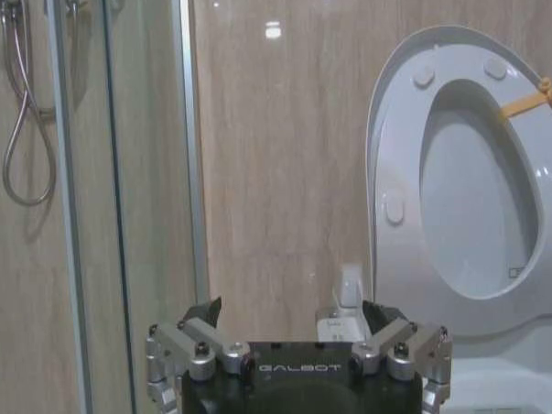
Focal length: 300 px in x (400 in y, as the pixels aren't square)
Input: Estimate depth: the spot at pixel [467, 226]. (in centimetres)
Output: 56.9
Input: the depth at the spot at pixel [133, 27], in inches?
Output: 22.2
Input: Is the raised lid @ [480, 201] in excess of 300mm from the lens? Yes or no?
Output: Yes
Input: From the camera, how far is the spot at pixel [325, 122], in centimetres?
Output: 83.6
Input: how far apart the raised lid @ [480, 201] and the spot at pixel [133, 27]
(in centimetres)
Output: 71.4
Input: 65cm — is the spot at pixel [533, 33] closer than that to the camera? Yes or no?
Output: No
